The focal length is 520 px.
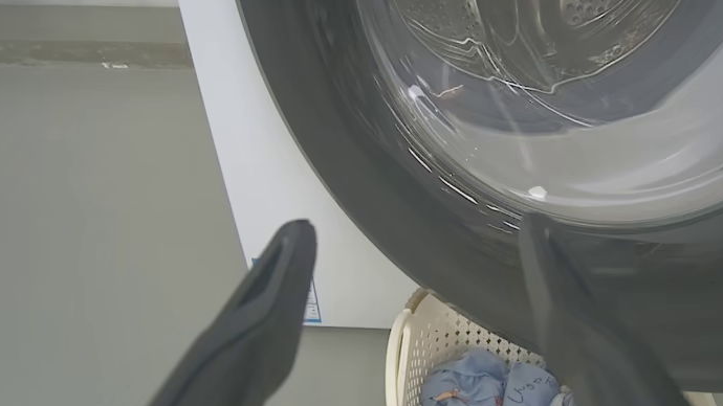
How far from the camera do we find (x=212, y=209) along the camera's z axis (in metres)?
0.862

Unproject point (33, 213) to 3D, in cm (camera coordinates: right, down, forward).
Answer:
(-51.5, 1.4, 88.6)

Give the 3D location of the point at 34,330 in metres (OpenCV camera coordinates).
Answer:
(-0.405, 0.156, 0.715)

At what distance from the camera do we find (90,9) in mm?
1318

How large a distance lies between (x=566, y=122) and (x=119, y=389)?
56.4cm

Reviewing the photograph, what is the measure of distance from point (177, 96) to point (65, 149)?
240mm

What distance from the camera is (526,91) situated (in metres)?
0.451

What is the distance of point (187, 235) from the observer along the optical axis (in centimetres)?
82.5

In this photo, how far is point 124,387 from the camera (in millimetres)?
641

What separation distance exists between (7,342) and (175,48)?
704 millimetres

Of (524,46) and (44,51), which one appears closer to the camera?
(524,46)

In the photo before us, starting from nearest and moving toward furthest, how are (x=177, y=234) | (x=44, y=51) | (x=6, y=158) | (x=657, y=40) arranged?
(x=657, y=40), (x=177, y=234), (x=6, y=158), (x=44, y=51)

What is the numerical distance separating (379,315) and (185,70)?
0.870 metres

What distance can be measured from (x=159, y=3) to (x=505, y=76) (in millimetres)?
1135

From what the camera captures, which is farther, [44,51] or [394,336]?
[44,51]

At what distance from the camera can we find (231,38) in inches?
17.06

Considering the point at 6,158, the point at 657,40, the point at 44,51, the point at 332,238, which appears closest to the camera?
the point at 657,40

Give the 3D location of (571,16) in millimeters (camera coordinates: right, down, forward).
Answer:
(178, -158, 409)

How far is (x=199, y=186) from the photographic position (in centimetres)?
90.5

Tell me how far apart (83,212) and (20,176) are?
0.182 metres

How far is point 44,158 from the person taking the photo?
1000 mm

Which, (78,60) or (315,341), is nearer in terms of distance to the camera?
(315,341)

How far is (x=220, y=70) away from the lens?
45.4cm
